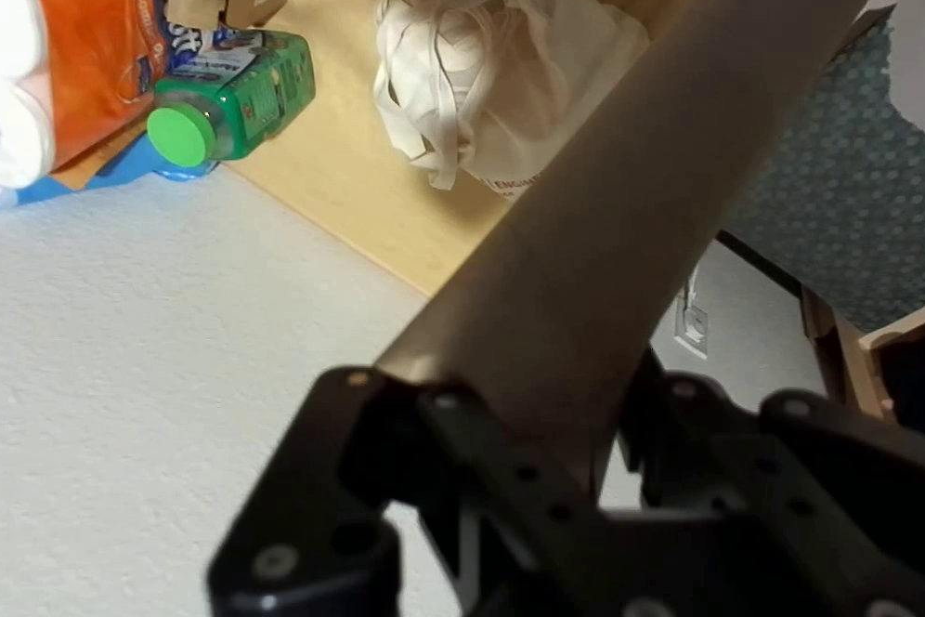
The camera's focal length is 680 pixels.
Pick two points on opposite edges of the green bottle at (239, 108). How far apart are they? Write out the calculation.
Actual span ≈ 11.1 cm
Endpoints: (203, 51), (260, 142)
Apparent span = √((260 − 203)² + (142 − 51)²) = 107 px
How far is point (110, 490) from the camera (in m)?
0.604
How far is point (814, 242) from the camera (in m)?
1.066
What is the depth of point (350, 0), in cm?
70.4
